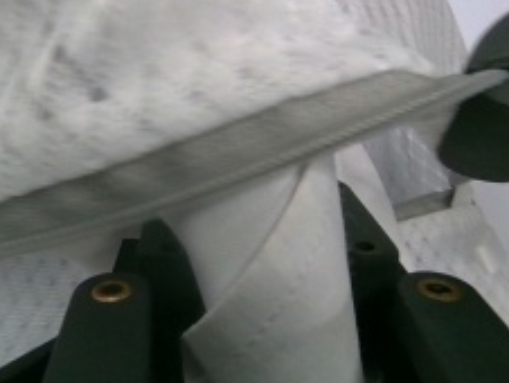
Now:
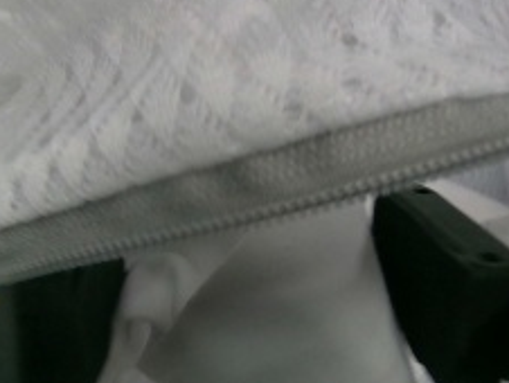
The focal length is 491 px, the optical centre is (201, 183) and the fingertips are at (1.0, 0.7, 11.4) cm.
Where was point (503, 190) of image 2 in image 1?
[392, 163]
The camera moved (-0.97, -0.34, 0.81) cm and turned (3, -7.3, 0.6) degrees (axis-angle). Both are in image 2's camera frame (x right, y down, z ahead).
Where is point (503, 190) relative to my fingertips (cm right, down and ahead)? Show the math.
Match in image 1: (392, 163)
Lens distortion: small
Without the rotation = (392, 163) rotated by (-3, 7.3, -0.6) degrees = (468, 186)
Shift in x = 468 - 503 = -35 px
Pixels from centre = 468 - 201 = 267 px
Depth = (focal length * move right - pixels from centre * move ahead) / shift = (491 * (-0.97) - 267 * 0.81) / (-35) = (-476.27 - 216.27) / (-35) = -692.54 / (-35) = 19.8 cm
Right of the camera = (x - centre x) * depth / focal length = (503 - 201) * 19.8 / 491 = 12.2 cm
Down from the camera = (y - centre y) * depth / focal length = (190 - 183) * 19.8 / 491 = 0.3 cm
From the fingertips = (right, down, depth) - fingertips = (12.2, 0.3, 19.8) - (1.0, 0.7, 11.4) = (11.2, -0.4, 8.4) cm
Between the fingers? no
